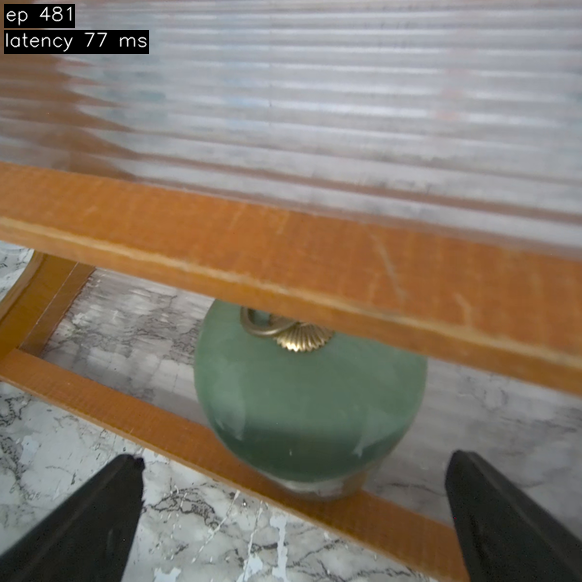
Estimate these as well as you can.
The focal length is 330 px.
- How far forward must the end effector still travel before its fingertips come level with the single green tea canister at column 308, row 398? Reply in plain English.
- Still 1.0 cm.
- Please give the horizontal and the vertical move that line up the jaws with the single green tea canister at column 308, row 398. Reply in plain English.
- 0.1 cm to the right and 1.8 cm up in the gripper's own frame.
